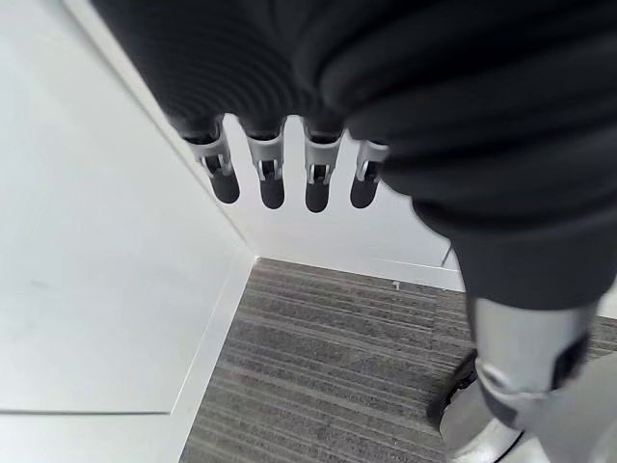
How far does the spot at (x=257, y=387) sit from the spot at (x=416, y=259)? [centimetres] Number only.
41.0
If you measured from the camera, would the spot at (x=503, y=245) or the spot at (x=257, y=387) be closer?
spot at (x=503, y=245)
Which of the spot at (x=307, y=447) and the spot at (x=254, y=325) is the camera farther from?
spot at (x=254, y=325)
What's the depth of the spot at (x=460, y=101) in this frame? [centimetres] Number only.
4.9
What distance is the spot at (x=382, y=248) from the camera at? [centimetres] Number only.
54.7
